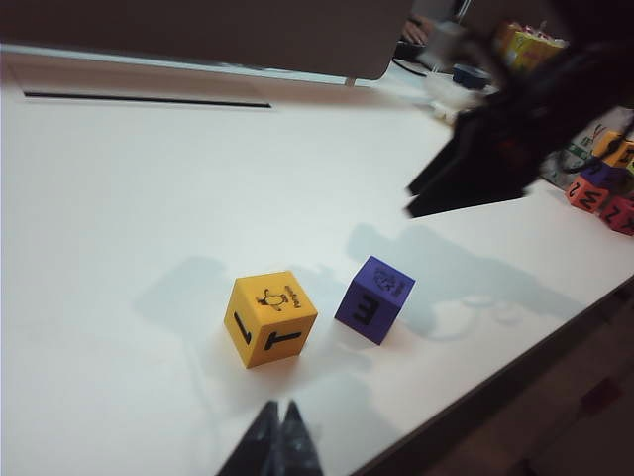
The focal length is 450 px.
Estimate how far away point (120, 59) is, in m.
0.744
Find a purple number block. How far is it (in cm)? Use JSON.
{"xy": [377, 293], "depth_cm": 40.0}
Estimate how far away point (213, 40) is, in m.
0.788
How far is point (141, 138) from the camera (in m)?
0.572
